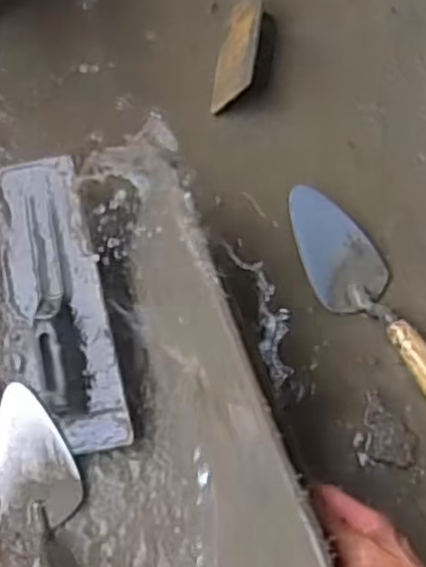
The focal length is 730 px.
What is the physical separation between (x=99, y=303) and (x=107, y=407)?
0.335 feet

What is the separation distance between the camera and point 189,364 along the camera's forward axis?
0.64 metres

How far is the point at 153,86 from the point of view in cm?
90.4

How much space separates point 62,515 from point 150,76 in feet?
1.73

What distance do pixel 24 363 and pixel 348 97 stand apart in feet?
1.60

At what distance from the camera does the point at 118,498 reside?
2.347 feet

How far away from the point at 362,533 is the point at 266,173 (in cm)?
45.4

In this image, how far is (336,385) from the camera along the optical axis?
757mm

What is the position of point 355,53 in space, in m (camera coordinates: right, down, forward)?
(0.173, -0.280, 0.905)

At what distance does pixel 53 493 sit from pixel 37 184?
303mm

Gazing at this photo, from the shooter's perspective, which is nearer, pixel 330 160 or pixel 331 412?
pixel 331 412

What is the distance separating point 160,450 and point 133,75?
1.519 feet

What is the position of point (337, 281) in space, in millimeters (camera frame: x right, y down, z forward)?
(131, -2, 788)

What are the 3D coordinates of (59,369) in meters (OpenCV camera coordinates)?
(-0.141, 0.080, 0.672)

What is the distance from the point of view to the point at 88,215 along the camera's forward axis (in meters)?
0.72

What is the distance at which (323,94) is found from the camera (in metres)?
0.89

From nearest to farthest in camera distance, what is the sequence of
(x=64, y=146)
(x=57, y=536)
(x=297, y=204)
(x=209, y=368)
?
(x=209, y=368), (x=57, y=536), (x=297, y=204), (x=64, y=146)

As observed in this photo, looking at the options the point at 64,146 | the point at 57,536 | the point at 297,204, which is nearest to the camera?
the point at 57,536

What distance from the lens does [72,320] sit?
72.9cm

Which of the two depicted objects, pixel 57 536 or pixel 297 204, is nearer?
pixel 57 536

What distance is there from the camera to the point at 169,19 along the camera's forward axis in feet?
3.11

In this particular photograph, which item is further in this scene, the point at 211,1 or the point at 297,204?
the point at 211,1

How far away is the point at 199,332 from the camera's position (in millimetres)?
625
